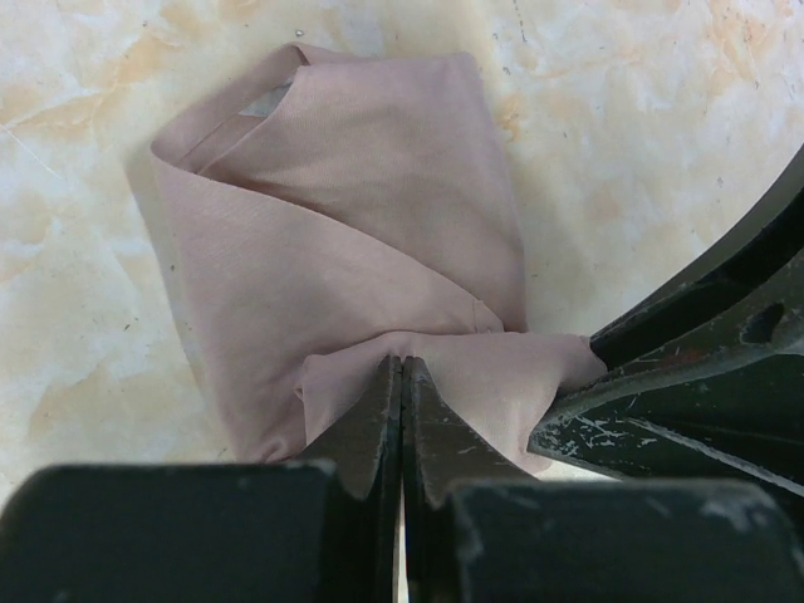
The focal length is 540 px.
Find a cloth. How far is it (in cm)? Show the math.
Location: (339, 204)
Edges: (200, 347), (516, 213)
Size in pixels = sqrt((516 - 200)^2 + (347 - 213)^2) = 343 px
Physical size ≈ 10.0 cm
Depth = focal length * physical size / size in pixels = 540 * 10.0 / 343 = 15.7 cm
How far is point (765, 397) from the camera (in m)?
0.112
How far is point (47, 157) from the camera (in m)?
0.129
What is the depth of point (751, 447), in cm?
11.8
